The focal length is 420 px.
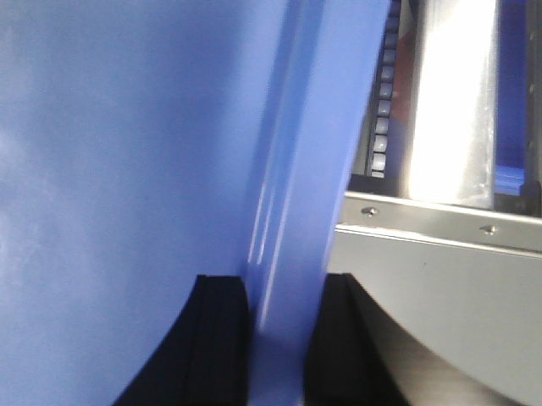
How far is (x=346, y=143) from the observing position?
3.88 inches

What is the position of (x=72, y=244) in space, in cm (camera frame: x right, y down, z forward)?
(-7.8, 2.2, 16.7)

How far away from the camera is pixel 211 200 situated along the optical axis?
0.165 m

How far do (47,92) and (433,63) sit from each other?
184 mm

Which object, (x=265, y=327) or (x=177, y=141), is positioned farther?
(x=177, y=141)

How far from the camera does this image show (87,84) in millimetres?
168

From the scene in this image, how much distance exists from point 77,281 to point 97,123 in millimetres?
63

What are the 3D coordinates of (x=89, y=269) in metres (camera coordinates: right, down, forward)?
(-0.072, 0.032, 0.167)

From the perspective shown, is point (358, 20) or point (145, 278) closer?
point (358, 20)

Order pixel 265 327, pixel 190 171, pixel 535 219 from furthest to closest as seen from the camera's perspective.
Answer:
pixel 535 219 > pixel 190 171 > pixel 265 327

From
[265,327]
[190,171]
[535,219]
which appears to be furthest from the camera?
[535,219]

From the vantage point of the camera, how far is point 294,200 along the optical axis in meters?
0.097

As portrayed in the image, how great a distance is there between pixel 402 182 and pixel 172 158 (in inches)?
4.95

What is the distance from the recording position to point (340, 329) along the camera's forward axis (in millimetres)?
85

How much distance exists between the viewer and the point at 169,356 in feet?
0.250

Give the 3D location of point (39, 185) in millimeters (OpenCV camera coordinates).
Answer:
(-92, -1, 168)

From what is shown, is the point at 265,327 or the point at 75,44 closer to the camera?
the point at 265,327

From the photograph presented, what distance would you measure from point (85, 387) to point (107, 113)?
0.109 m

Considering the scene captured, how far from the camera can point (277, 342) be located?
0.092m

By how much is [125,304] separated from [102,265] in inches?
0.72

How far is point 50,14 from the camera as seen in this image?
6.67 inches

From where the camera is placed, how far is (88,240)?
0.547 ft

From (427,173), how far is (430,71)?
5.4 cm
